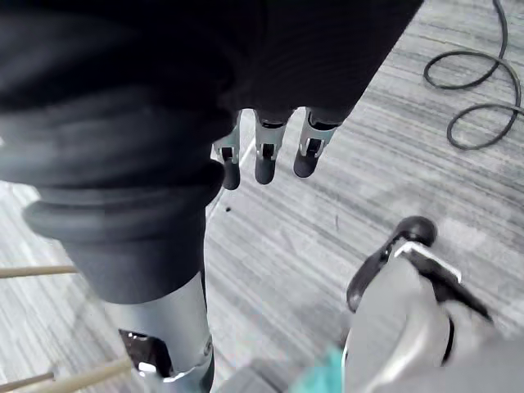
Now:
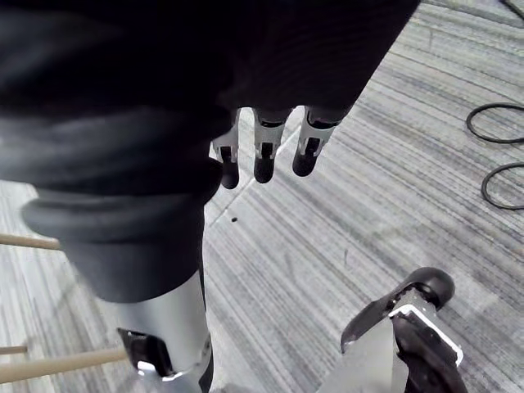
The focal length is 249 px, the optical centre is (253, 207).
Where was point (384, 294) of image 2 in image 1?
[377, 248]
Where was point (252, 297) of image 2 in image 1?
[259, 277]
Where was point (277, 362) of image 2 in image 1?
[293, 329]
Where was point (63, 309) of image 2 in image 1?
[80, 329]
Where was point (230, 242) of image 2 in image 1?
[228, 231]
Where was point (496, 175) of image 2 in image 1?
[458, 120]
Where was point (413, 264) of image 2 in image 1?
[398, 216]
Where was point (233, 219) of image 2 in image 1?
[227, 209]
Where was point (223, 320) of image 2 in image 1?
[237, 304]
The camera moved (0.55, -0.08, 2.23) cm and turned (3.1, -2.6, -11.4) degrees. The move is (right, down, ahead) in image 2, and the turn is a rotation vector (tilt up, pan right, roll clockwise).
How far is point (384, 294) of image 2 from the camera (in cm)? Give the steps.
Same point in image 1: (377, 248)
Lens distortion: small
Without the rotation = (377, 248) rotated by (-3.1, 2.6, 11.4) degrees = (381, 289)
Parallax in y = 289 − 294 = -5 px, too small to triangulate
Depth by eye ≈ 39.0 cm
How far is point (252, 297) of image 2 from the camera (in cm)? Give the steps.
Same point in image 1: (259, 277)
Lens distortion: small
Without the rotation = (259, 277) rotated by (-3.1, 2.6, 11.4) degrees = (255, 293)
Parallax in y = 293 − 297 = -4 px, too small to triangulate
Depth by eye ≈ 47.7 cm
